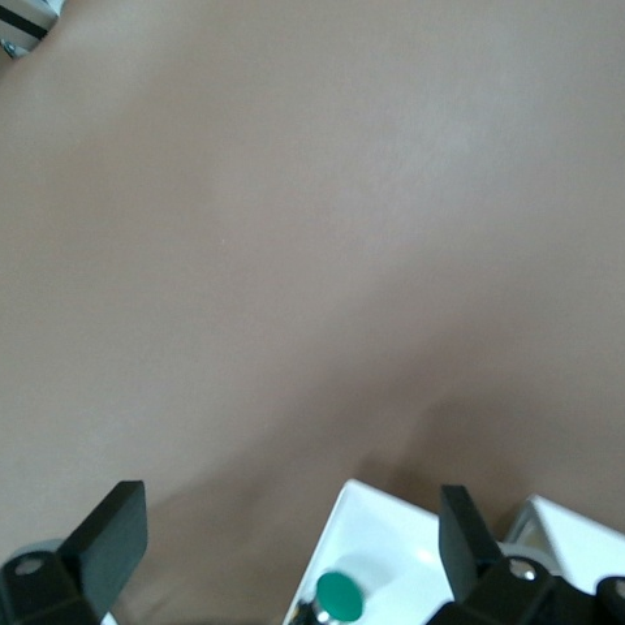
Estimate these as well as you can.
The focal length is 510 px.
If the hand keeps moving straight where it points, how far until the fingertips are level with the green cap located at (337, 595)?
180 mm
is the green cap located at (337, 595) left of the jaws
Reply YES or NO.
NO
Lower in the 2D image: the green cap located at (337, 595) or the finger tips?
the green cap located at (337, 595)
